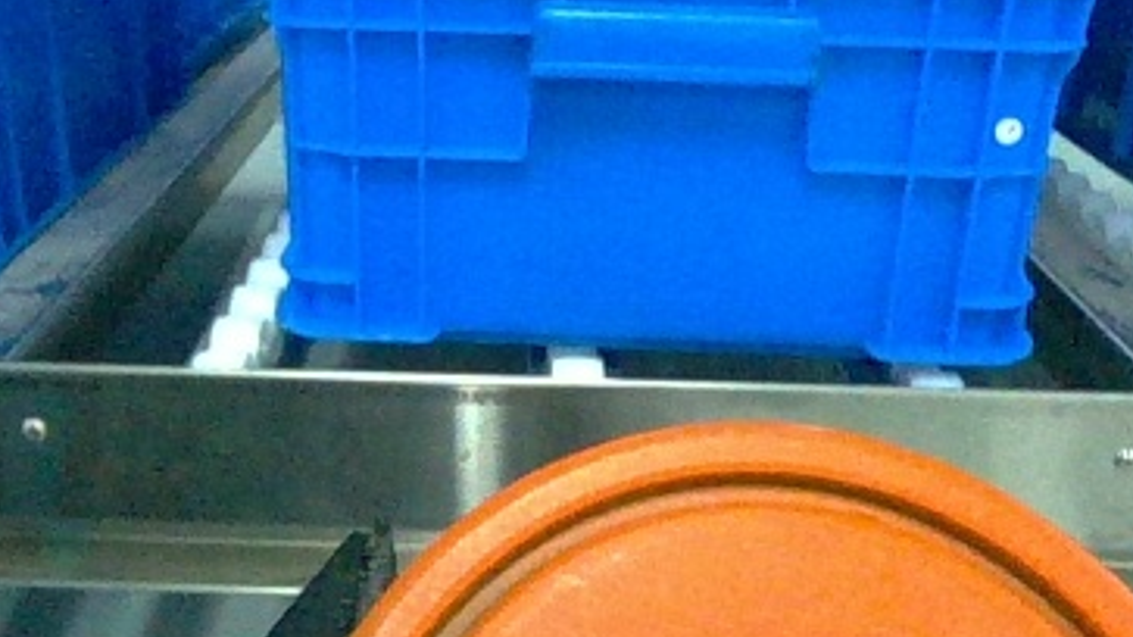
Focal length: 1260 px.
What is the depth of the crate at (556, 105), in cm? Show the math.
True size ≈ 29.4 cm
Endpoints: (285, 95), (1049, 125)
Size in the image = √((1049 - 285)² + (125 - 95)²) = 765 px
Distance from the camera = focal length · true size / size in the image = 1260 · 29.4 / 765 = 48.4 cm
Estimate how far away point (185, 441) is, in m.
0.471
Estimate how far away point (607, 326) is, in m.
0.522
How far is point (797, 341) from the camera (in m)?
0.525
